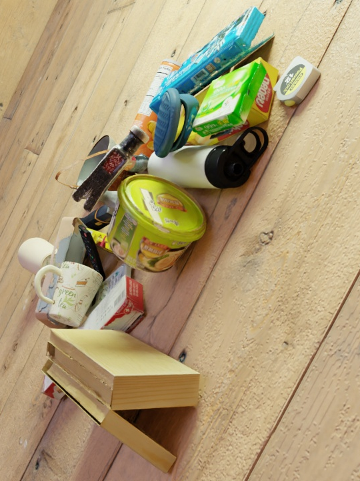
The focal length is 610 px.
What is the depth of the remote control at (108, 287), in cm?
111.1
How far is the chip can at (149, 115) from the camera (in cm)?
120.5
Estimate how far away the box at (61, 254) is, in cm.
120.8
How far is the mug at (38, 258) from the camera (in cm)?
141.8
